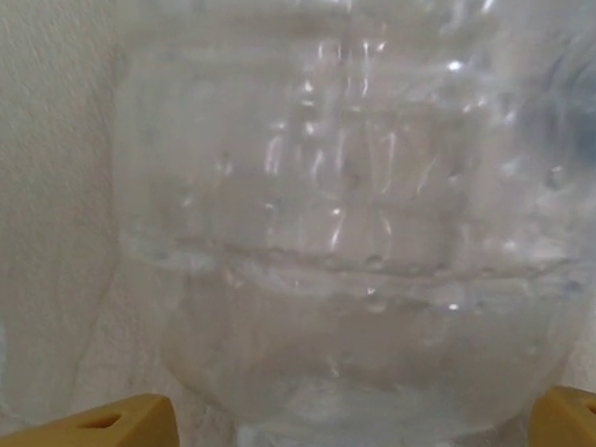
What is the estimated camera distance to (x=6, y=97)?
0.11 meters

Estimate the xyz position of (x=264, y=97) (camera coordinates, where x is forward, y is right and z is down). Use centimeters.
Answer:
(8.6, -0.5, -2.0)

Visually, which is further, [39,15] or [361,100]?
[39,15]

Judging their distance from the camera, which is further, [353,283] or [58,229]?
[58,229]

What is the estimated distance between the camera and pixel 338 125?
0.274 feet

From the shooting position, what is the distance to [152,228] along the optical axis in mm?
94

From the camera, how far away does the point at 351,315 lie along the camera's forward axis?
0.08m

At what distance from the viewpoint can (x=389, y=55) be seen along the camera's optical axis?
0.282ft

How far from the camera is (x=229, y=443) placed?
114 mm

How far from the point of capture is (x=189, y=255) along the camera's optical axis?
89mm

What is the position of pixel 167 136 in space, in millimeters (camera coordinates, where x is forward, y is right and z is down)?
(93, -22, -15)

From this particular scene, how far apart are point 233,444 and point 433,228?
6.8 centimetres

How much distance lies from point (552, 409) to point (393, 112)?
55mm

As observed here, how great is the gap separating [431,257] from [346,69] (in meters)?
0.03

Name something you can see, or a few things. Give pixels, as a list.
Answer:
- clear bottle (363, 213)

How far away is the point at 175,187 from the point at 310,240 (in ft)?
0.09

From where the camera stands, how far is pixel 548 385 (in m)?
0.10

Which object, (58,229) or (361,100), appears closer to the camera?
(361,100)
